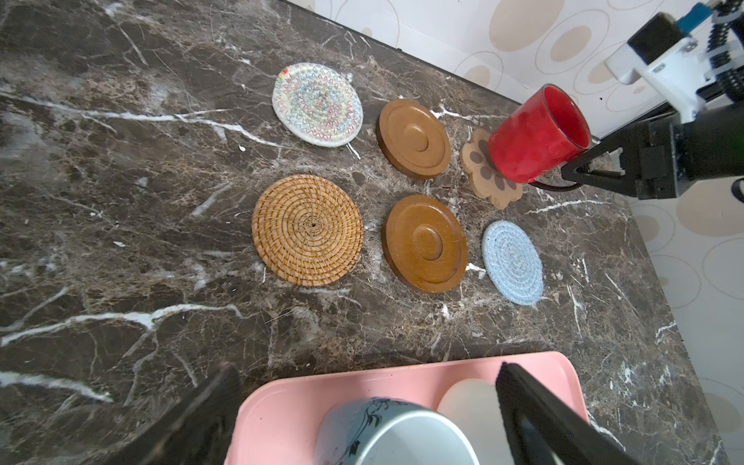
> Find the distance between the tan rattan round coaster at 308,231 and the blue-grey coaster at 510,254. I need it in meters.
approximately 0.27 m
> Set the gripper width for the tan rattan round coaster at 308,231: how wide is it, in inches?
approximately 4 in
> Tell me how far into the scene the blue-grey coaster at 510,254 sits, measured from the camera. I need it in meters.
approximately 0.35 m
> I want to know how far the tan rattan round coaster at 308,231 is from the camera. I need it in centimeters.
approximately 25 cm
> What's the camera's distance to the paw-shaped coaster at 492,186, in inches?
approximately 15 in
